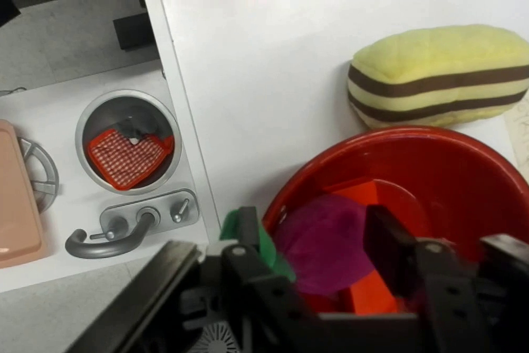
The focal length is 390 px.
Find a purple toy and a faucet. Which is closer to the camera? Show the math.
Purple toy: at (321, 242), depth: about 18.9 cm
Faucet: at (111, 245), depth: about 47.4 cm
Depths: 18.9 < 47.4
Answer: purple toy
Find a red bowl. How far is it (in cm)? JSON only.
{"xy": [486, 173], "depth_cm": 19.1}
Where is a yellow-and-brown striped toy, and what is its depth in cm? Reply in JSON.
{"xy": [443, 73], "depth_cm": 18.3}
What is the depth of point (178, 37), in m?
0.22
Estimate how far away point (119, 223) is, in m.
0.60
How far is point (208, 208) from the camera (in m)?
0.24
